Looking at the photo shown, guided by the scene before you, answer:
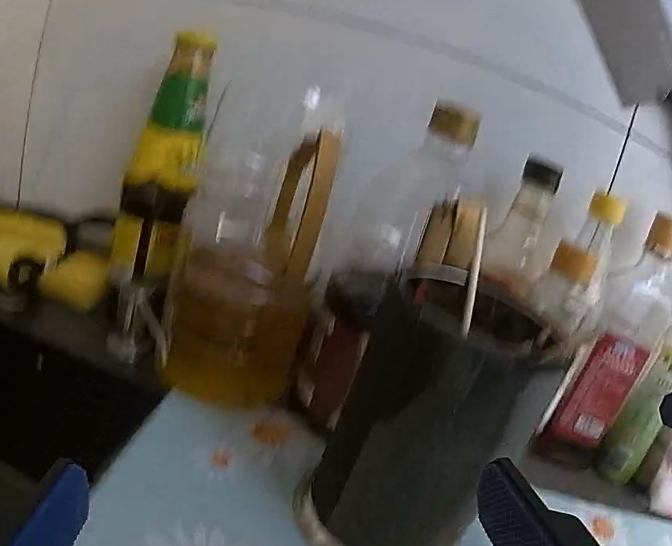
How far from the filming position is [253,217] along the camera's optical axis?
33.4cm

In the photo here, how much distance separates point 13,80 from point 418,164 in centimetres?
46.2

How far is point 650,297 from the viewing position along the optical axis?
37.4 centimetres

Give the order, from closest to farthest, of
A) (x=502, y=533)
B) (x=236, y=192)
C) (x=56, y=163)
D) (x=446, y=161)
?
(x=502, y=533), (x=446, y=161), (x=236, y=192), (x=56, y=163)

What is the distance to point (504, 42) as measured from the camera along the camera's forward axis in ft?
1.234

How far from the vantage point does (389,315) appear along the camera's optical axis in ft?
0.760

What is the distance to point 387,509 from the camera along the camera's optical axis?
235 millimetres

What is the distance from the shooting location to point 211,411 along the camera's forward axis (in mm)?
346

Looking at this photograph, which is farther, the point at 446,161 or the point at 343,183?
the point at 343,183

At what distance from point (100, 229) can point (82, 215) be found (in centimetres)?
2.8

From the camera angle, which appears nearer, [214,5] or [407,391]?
[407,391]

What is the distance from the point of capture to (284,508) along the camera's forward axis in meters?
0.280

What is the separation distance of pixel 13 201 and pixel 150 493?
420 mm

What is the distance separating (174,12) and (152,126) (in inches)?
5.24

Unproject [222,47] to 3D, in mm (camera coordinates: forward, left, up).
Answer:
(408, 99, 212)

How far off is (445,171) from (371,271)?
0.299 feet

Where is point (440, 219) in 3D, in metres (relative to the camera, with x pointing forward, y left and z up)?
(0.308, -0.068, 0.035)

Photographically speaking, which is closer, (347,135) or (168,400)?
(168,400)

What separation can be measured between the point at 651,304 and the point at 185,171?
426mm

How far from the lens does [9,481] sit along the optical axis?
39.4cm

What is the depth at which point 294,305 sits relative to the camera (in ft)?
1.144

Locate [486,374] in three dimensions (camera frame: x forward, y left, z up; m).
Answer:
(0.200, -0.066, -0.043)

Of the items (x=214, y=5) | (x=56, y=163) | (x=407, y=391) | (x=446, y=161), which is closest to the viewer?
(x=407, y=391)
